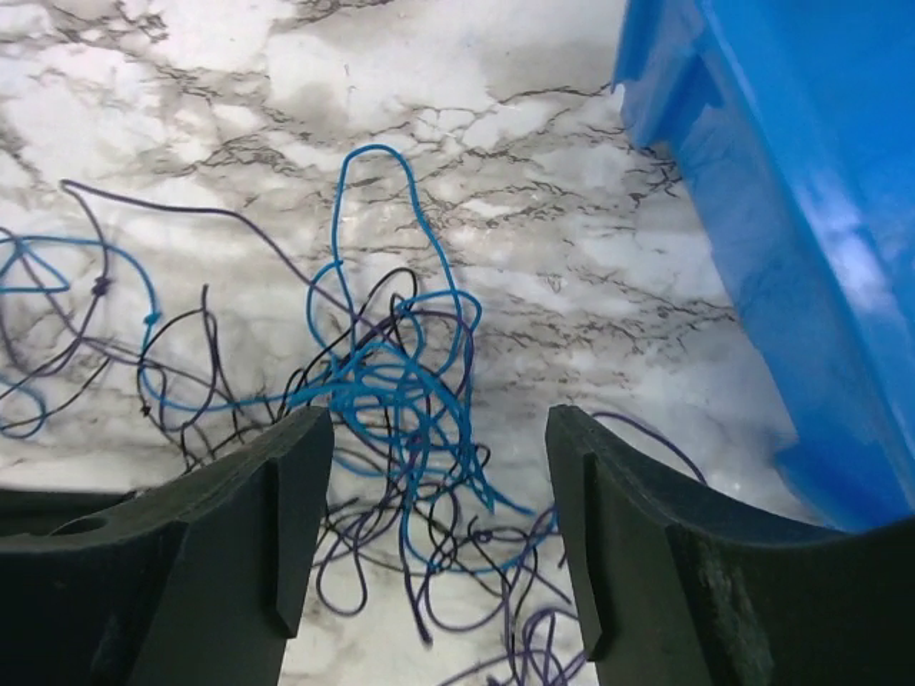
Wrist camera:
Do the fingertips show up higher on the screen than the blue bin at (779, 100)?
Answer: No.
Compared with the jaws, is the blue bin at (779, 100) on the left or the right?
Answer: I'd say right.
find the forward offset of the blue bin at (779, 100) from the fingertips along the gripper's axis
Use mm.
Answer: About 13 mm, forward only.
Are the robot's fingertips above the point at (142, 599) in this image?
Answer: Yes.
